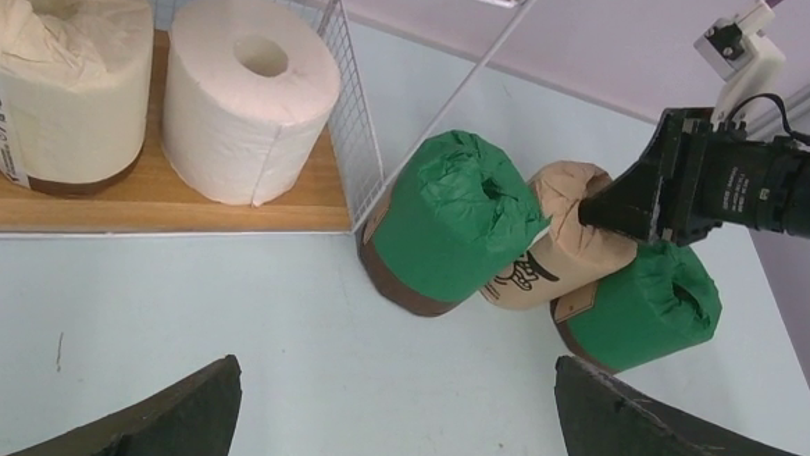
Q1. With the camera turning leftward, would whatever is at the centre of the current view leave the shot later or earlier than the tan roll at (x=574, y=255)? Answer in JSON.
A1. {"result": "later"}

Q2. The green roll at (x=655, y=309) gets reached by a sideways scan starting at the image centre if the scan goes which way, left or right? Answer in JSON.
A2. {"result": "right"}

